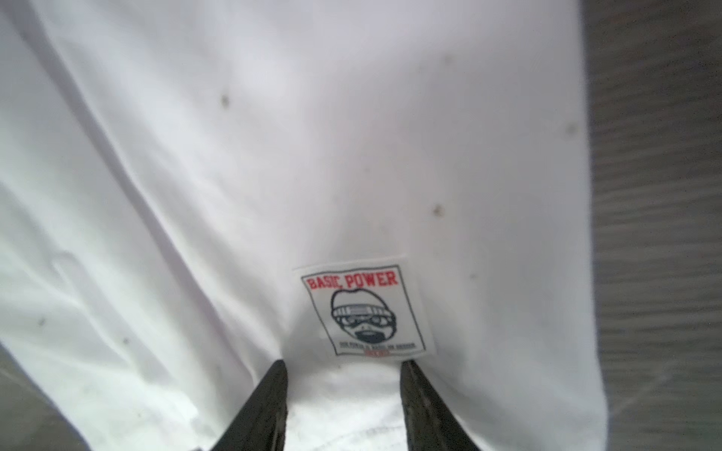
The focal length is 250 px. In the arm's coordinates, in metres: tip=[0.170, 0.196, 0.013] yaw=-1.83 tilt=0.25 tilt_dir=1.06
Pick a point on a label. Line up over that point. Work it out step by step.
Label: at (367, 312)
Where the gripper would land: (345, 366)
Gap right in the image ≈ 0.007 m
Gap up in the image ≈ 0.025 m
Image right, in the arm's axes = (cos(yaw), sin(yaw)) = (cos(-1.83), sin(-1.83)) = (-0.256, -0.967)
Image up, in the arm's axes = (-sin(yaw), cos(yaw)) = (0.967, -0.256)
Move = gap right × image right + gap up × image up = 0.007 × (-0.256, -0.967) + 0.025 × (0.967, -0.256) = (0.022, -0.013) m
Target = tip + move = (0.170, 0.196) + (0.022, -0.013) = (0.192, 0.183) m
Distance to move = √(0.022² + (-0.013)²) = 0.026 m
Lined up before the move (within 0.02 m)? 0.026 ≥ 0.02, so no
